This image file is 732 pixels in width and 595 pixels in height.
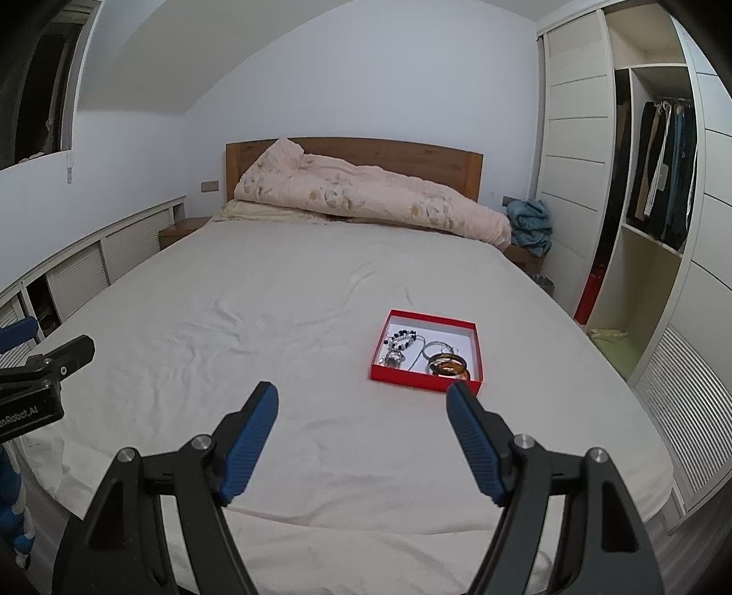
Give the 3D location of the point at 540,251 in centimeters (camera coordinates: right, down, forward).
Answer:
(115.4, -31.4, 161.4)

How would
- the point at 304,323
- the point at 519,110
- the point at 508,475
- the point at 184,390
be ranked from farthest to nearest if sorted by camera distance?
the point at 519,110, the point at 304,323, the point at 184,390, the point at 508,475

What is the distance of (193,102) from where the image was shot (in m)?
1.470

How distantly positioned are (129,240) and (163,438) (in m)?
1.665

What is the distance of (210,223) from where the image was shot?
1526 mm

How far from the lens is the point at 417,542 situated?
23.6 cm

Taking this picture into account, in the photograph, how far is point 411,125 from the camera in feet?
5.384

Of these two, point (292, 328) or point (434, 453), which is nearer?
point (434, 453)

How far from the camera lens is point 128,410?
0.338 meters

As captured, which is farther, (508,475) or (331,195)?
(331,195)

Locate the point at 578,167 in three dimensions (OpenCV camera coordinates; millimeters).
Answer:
(1282, -806, 1227)

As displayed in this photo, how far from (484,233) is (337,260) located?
2.901ft

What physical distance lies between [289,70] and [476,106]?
1.317 metres

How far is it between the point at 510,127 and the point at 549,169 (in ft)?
1.346

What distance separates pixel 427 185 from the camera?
1.629m

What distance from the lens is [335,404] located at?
43.5 cm

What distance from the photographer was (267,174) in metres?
1.521

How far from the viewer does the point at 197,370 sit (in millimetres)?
461

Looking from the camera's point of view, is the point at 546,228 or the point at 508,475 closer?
the point at 508,475

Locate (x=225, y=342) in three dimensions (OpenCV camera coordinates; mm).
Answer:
(-298, 93, 547)

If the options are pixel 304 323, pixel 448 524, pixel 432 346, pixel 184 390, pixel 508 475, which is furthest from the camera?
pixel 304 323

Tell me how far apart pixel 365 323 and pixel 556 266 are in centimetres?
153.8

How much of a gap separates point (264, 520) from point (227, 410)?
199mm
